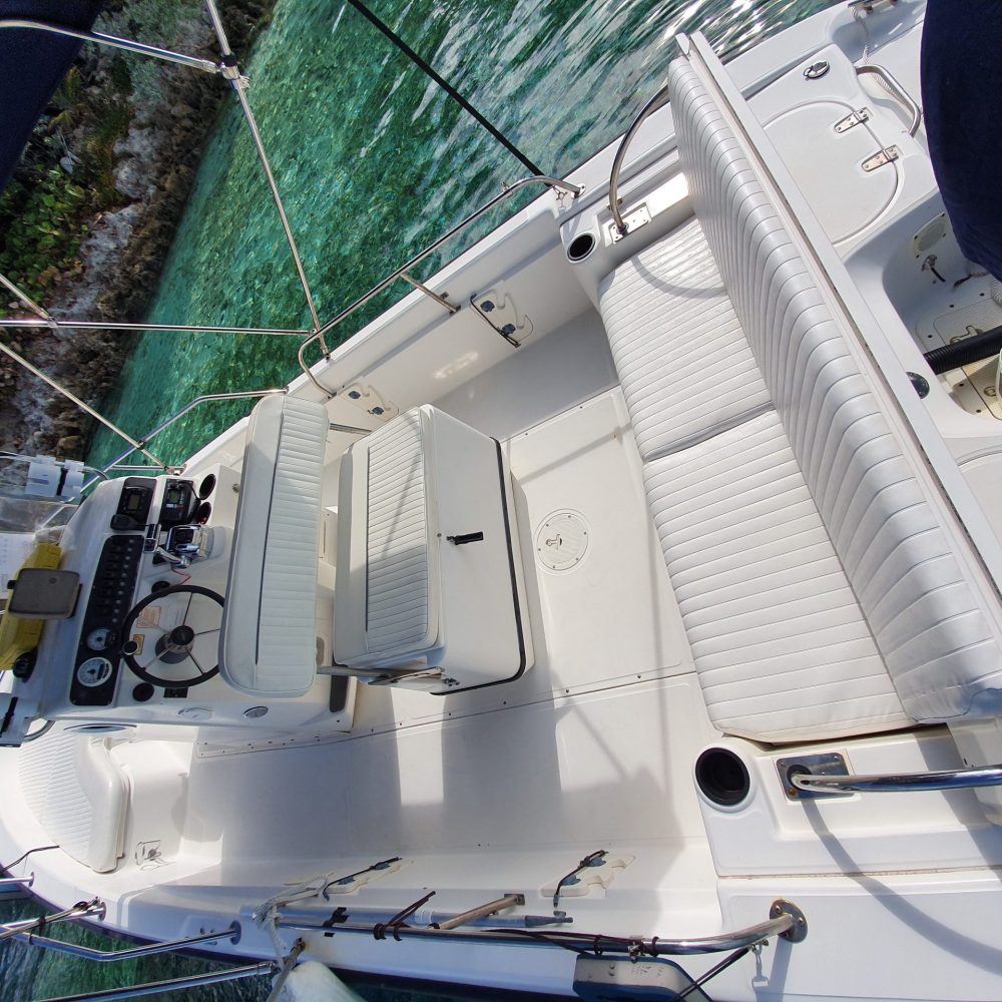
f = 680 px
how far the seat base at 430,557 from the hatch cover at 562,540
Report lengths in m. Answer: 0.53
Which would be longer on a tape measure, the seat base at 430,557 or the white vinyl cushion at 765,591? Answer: seat base
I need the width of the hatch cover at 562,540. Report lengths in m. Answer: 0.20
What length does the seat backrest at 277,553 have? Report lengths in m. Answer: 0.82
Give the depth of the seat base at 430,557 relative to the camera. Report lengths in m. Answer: 1.86
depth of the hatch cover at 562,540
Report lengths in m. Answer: 2.21
